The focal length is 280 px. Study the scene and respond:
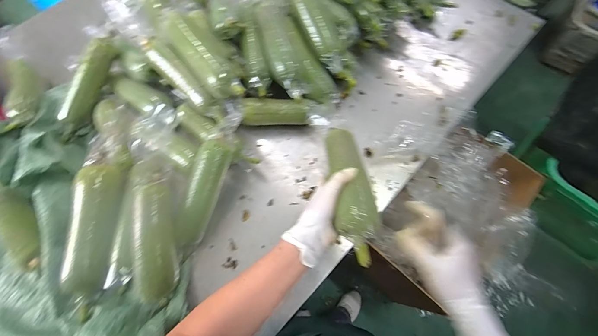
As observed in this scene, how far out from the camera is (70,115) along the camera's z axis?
62.2 centimetres

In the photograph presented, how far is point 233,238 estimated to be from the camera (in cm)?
55.0

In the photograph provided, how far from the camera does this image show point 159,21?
23.08 inches

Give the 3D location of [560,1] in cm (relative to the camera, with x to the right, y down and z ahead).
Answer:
(158.9, -101.0, 167.6)

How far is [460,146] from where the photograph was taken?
62.0 centimetres

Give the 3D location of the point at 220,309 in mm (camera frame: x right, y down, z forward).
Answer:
(-96, 172, 336)

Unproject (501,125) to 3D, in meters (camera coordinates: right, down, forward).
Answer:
(1.143, -0.240, 1.556)

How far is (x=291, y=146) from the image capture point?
2.084 ft

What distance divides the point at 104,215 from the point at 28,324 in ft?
0.733

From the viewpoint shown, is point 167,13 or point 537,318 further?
point 537,318

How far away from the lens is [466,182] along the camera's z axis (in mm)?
795

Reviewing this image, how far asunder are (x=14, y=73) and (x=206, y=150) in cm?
56.0

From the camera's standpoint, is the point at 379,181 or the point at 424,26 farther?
the point at 424,26

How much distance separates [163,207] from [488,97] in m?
1.881

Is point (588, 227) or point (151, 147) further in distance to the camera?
point (588, 227)

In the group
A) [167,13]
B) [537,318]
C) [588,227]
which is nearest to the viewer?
[167,13]

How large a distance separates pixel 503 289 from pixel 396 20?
114.4 centimetres

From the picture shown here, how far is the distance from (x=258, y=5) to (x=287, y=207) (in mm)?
429

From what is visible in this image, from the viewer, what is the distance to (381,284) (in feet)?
3.972

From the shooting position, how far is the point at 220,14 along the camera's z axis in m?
0.578

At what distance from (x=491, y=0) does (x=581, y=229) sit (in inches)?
29.44

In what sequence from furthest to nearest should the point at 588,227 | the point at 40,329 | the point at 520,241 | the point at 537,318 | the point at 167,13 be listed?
the point at 537,318
the point at 588,227
the point at 520,241
the point at 167,13
the point at 40,329

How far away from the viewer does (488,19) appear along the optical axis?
0.740 metres
